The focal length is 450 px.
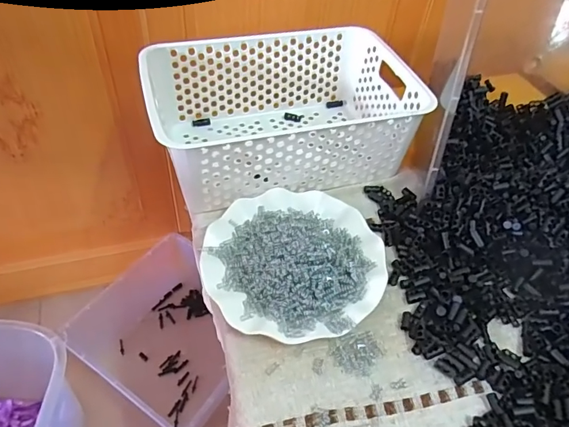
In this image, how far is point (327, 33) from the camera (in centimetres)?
60.5

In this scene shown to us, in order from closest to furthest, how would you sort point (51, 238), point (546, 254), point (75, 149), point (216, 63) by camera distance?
point (546, 254) < point (216, 63) < point (75, 149) < point (51, 238)

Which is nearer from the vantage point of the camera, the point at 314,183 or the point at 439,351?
the point at 439,351

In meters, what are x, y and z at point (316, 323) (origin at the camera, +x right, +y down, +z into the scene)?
(0.029, 0.100, 0.406)

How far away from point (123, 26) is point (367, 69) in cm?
34.1

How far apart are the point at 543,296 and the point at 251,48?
44.4cm

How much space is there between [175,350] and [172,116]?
1.706 feet

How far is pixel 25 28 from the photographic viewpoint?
0.580 m

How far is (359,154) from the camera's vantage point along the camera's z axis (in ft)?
1.682

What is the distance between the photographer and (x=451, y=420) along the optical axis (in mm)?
379

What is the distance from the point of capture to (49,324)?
95.8 centimetres

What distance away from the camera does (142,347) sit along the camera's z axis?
91.6 cm

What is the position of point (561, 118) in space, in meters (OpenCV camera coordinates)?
(0.352, -0.120, 0.569)

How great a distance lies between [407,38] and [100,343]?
815mm

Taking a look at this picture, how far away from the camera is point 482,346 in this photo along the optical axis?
1.383 ft

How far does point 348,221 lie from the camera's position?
19.46 inches

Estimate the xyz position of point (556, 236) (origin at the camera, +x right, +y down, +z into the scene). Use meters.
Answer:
(0.277, 0.024, 0.456)

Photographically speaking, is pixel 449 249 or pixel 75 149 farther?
pixel 75 149

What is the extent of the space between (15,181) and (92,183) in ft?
0.388

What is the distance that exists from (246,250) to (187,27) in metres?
0.368

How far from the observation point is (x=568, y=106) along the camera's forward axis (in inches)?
22.40

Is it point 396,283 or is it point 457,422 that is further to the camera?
point 396,283

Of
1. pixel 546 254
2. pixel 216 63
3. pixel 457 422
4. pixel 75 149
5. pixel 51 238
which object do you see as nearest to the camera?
pixel 457 422
